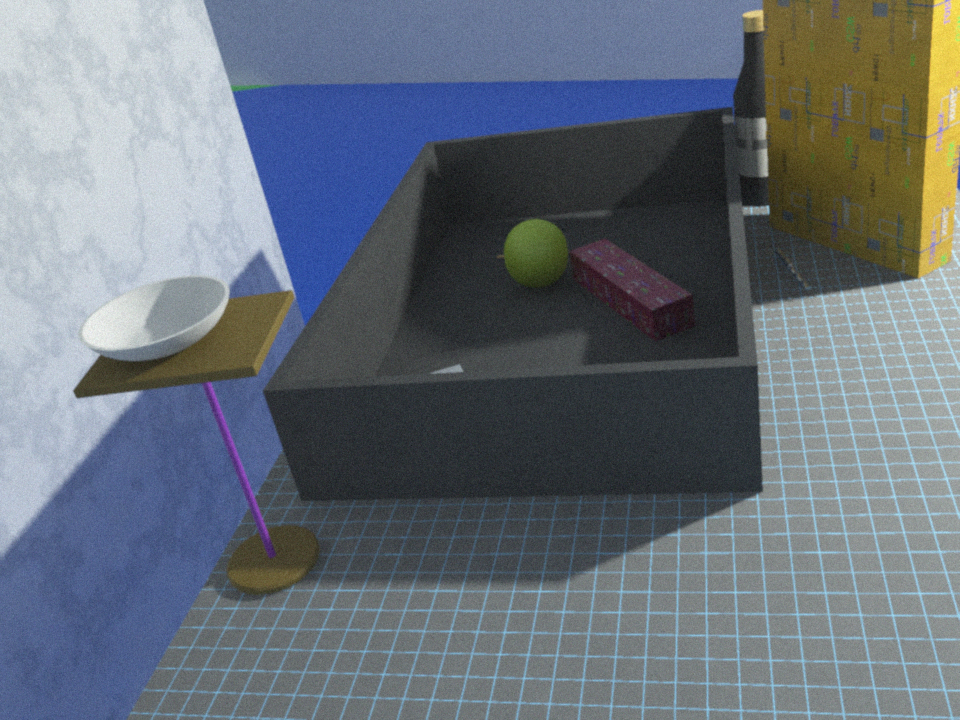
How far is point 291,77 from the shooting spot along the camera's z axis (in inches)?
231.74

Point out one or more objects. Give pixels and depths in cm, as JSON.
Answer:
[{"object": "bowl", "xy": [156, 318], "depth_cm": 72.4}]

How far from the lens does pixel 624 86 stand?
4656mm

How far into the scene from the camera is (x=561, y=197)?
1.30m

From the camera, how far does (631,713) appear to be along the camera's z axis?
62.1cm

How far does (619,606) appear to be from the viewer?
700 millimetres

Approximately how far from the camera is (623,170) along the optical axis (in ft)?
4.16

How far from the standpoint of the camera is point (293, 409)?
821mm

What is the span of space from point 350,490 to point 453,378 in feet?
0.52

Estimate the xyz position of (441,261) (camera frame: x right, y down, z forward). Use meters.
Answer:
(-0.050, -0.127, 1.257)

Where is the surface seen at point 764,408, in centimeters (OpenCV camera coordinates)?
(25.4, 4.3, 87.0)

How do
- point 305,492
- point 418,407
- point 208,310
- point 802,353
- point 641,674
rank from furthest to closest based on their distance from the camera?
point 802,353, point 305,492, point 418,407, point 208,310, point 641,674

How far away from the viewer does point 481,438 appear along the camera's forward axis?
80.0 centimetres

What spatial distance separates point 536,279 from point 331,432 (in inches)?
14.73

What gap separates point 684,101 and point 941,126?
11.538 feet

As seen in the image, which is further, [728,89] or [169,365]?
[728,89]

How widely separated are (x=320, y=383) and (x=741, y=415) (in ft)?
1.11

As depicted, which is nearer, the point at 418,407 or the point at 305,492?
the point at 418,407
